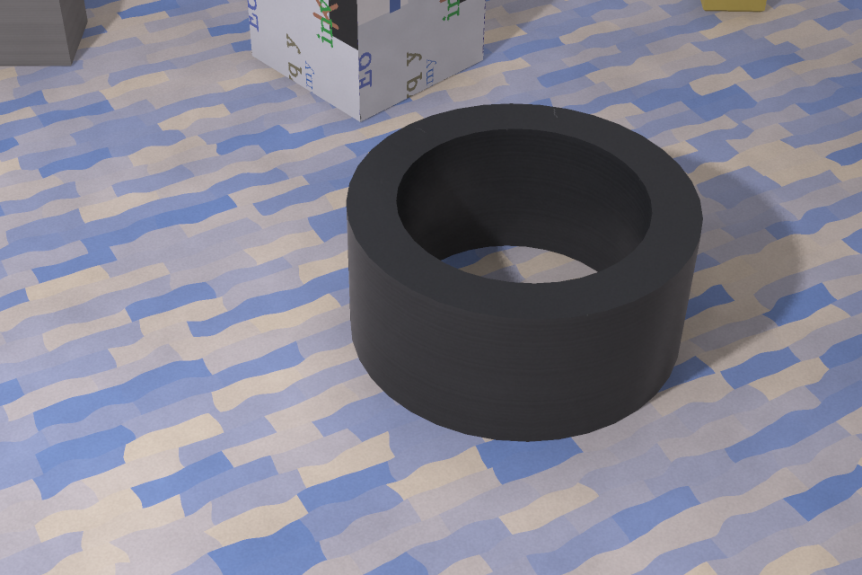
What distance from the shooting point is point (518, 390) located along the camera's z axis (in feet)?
1.205

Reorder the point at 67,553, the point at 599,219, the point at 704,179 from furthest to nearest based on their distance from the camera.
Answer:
the point at 704,179, the point at 599,219, the point at 67,553

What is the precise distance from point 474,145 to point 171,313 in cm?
11.1

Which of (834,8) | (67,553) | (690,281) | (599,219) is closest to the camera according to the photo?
(67,553)

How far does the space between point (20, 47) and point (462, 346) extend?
0.266m

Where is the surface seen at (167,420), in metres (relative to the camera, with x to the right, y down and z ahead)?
(-0.078, 0.039, 0.386)

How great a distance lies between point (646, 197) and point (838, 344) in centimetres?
8.0

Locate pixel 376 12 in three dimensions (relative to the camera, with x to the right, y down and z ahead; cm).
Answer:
(-2.0, -10.1, 48.1)

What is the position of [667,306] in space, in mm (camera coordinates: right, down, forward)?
(67, 5, 371)

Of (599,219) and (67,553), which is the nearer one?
(67,553)

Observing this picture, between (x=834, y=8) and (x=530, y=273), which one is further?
(x=834, y=8)

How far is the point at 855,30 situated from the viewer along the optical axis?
56.6 centimetres

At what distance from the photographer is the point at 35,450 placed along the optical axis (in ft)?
1.233

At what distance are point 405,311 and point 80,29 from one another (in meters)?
0.257

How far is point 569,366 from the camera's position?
1.190ft

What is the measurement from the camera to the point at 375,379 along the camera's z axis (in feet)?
1.303

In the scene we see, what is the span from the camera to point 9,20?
519mm

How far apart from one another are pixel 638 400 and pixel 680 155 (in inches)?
5.38

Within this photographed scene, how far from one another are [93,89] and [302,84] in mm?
83

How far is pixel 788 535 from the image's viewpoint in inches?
14.03

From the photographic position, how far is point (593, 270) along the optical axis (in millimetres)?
440

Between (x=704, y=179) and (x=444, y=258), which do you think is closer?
(x=444, y=258)

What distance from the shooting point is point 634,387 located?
15.05 inches
